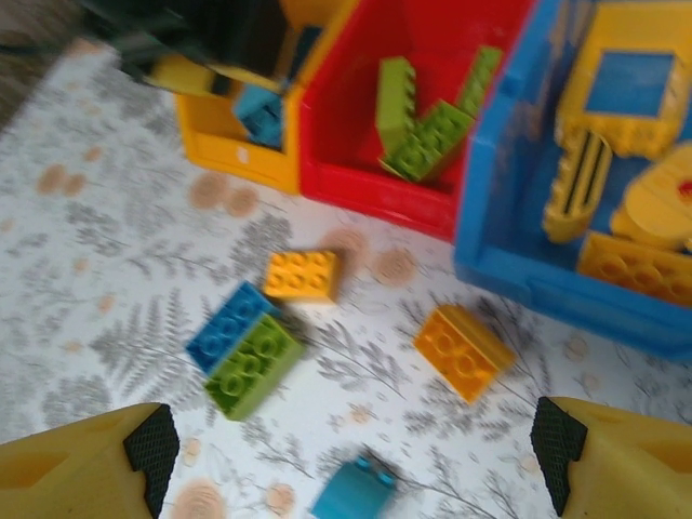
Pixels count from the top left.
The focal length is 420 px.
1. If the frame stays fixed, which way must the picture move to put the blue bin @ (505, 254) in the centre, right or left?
Left
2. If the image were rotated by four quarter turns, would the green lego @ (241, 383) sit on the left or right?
Left
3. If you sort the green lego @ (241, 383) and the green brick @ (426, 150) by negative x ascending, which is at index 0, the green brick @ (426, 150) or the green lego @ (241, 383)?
The green brick
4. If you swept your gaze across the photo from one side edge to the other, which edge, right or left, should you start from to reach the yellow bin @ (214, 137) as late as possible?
Right
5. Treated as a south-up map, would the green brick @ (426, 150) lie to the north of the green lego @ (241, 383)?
No
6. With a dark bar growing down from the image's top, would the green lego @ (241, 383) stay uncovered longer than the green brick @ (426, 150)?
Yes
